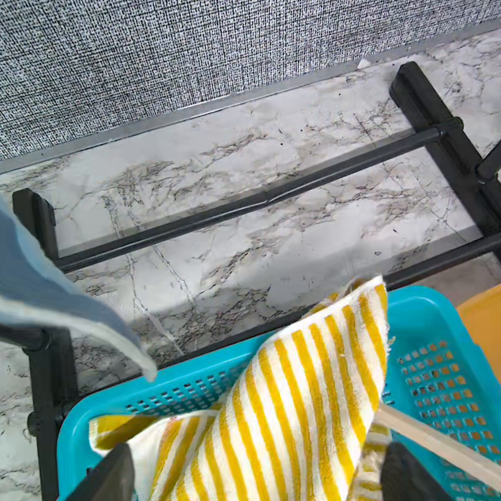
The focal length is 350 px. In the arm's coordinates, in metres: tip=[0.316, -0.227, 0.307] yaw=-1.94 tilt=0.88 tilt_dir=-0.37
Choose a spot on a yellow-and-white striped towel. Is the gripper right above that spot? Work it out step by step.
Yellow-and-white striped towel: pixel (259, 473)
Where the gripper would land: (252, 436)
Gap right in the image ≈ 0.005 m
Gap up in the image ≈ -0.025 m
Image right, in the arm's axes = (cos(yaw), sin(yaw)) = (cos(-1.94), sin(-1.94)) = (-0.361, -0.933)
Image up, in the arm's axes = (-sin(yaw), cos(yaw)) = (0.933, -0.361)
Move = gap right × image right + gap up × image up = 0.005 × (-0.361, -0.933) + (-0.025) × (0.933, -0.361) = (-0.025, 0.004) m
New position = tip + move = (0.316, -0.227) + (-0.025, 0.004) = (0.291, -0.223) m
Distance to move = √((-0.025)² + 0.004²) = 0.025 m
Lined up (within 0.02 m)? 0.025 ≥ 0.02, so no
